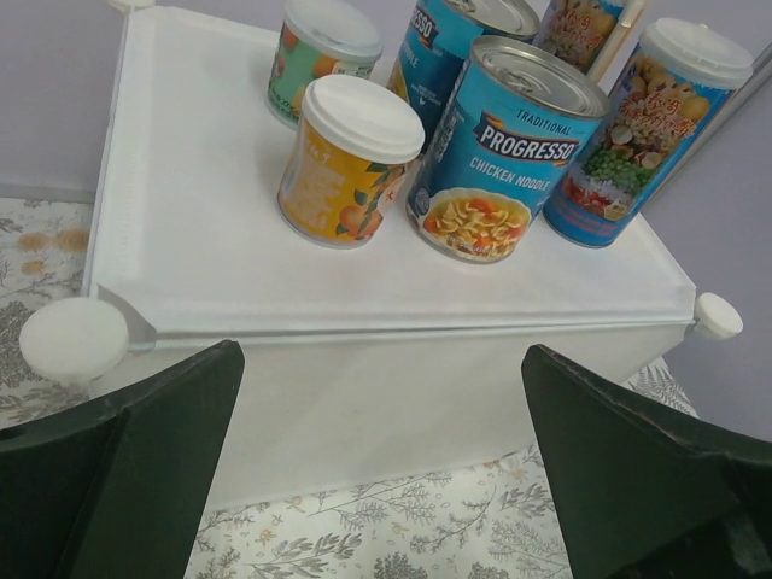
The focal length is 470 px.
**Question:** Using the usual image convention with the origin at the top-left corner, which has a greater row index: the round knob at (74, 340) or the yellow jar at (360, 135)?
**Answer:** the round knob

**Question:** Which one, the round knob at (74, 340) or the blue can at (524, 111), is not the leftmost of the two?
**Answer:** the blue can

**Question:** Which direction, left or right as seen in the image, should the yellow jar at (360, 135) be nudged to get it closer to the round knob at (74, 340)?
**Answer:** left

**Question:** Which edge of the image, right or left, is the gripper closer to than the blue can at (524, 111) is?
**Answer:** left

